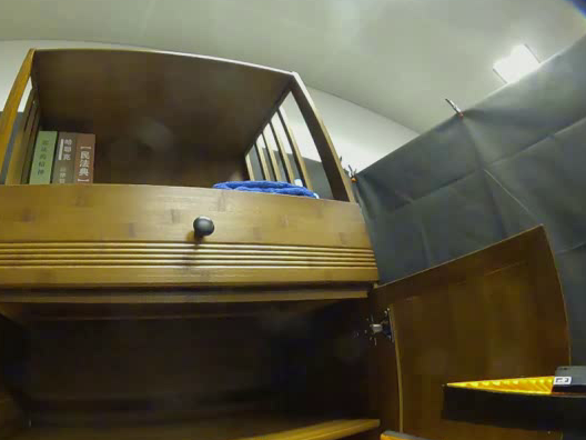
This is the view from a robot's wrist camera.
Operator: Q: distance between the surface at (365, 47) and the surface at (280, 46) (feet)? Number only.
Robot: 1.9
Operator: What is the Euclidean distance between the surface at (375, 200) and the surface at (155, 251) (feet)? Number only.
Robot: 4.4
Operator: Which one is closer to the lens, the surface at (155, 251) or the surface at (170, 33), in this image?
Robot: surface at (155, 251)
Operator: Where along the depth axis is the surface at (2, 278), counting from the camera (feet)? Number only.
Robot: 0.9
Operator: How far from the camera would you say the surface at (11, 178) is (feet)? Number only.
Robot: 1.5
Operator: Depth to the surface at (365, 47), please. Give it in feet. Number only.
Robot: 7.0
